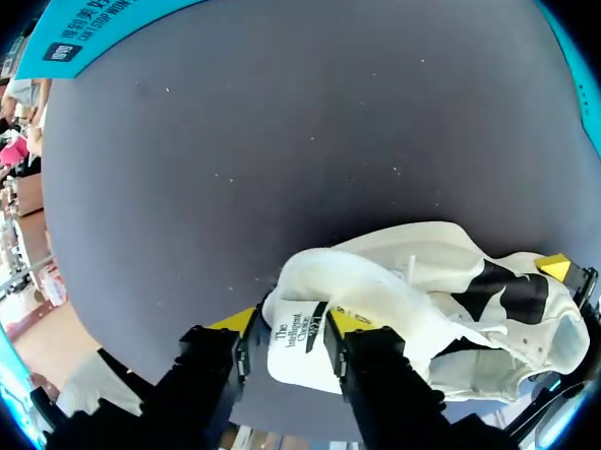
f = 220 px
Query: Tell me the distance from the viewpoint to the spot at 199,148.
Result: 13.7 cm
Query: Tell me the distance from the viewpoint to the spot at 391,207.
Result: 13.1 cm
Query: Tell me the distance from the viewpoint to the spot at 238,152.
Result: 13.5 cm
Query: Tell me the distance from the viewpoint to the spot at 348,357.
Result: 7.1 cm
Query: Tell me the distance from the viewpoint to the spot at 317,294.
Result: 10.4 cm
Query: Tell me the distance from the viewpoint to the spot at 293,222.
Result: 14.3 cm
